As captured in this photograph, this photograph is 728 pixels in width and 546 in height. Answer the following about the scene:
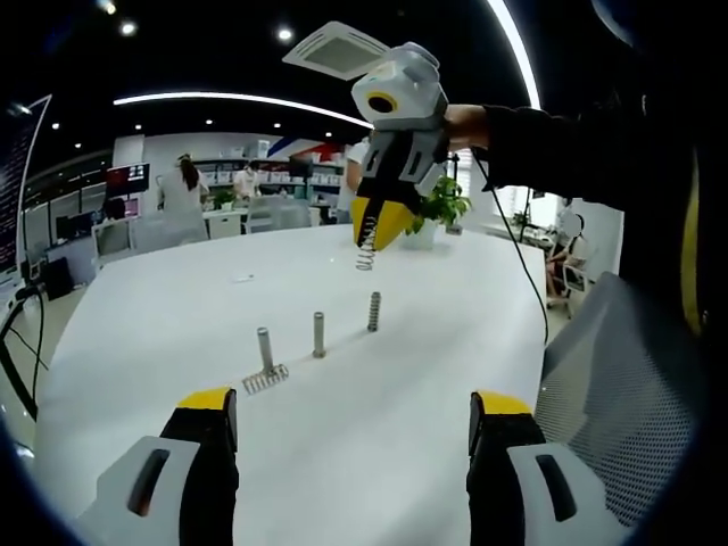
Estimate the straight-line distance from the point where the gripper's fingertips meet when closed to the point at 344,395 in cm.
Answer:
12.9

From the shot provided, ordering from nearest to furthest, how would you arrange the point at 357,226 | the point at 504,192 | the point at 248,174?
1. the point at 357,226
2. the point at 248,174
3. the point at 504,192

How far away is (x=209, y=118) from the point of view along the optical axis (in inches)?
135.85

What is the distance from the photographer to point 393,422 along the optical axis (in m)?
0.198

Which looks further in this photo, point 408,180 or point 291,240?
point 291,240

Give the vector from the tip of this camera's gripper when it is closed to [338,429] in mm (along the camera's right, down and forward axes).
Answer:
(-21, 74, 72)

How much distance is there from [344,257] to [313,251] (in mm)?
121

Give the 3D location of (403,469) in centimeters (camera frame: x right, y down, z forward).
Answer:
(3.7, 15.0, 14.9)

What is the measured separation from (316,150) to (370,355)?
6.331m

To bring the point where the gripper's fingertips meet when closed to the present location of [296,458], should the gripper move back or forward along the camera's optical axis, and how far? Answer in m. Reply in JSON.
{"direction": "forward", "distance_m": 0.037}

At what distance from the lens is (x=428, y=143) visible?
0.188 meters

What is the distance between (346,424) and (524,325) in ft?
1.248

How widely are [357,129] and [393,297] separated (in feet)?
20.215

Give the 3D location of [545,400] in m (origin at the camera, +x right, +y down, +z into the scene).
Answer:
(0.247, 0.156, 0.216)

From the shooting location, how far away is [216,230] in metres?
2.473

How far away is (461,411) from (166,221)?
1.388 m

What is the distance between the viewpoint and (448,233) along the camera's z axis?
1.515 metres

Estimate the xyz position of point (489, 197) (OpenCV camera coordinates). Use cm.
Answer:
(279.1, -180.6, 431.4)

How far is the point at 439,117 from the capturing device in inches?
6.88

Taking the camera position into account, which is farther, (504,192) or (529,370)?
(504,192)

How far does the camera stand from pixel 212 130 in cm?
372.9

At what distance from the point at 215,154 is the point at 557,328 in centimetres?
661.9

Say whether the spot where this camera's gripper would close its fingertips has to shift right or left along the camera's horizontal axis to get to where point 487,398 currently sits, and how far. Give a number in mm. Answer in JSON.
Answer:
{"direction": "right", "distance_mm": 57}

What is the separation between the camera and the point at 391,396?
231 mm

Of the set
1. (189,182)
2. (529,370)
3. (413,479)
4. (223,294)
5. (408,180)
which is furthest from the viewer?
(189,182)

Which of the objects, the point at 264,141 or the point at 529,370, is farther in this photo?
the point at 264,141

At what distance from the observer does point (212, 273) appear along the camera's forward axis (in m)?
0.546
